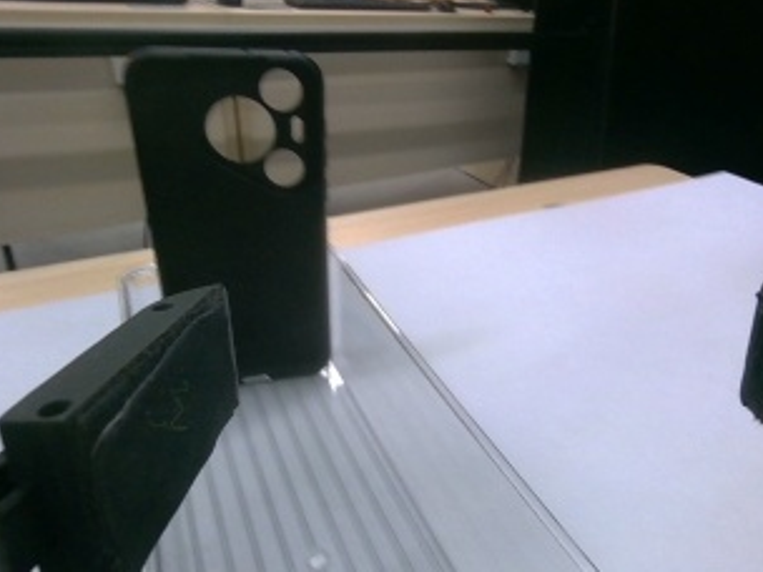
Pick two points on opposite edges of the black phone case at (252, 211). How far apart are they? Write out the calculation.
True size ≈ 7.8 cm
Opposite edges: (147, 214), (325, 210)
Apparent size = √((325 - 147)² + (214 - 210)²) = 178 px
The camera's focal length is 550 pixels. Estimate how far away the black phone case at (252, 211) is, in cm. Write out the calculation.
Distance from the camera = focal length × true size / apparent size = 550 × 7.8 / 178 = 24.1 cm
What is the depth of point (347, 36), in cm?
110.2
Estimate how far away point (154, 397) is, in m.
0.070
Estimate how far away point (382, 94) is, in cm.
162.7
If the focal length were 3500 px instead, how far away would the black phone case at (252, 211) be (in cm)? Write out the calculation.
Distance from the camera = focal length × true size / apparent size = 3500 × 7.8 / 178 = 153.4 cm
